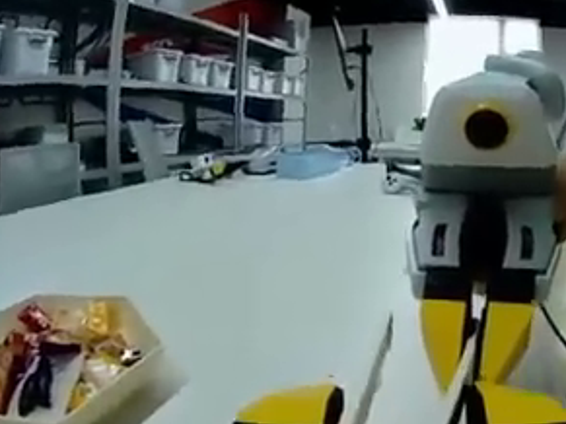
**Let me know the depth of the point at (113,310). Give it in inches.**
14.4 inches

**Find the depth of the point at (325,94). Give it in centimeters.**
520.3 centimeters

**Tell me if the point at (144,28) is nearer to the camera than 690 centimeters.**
yes

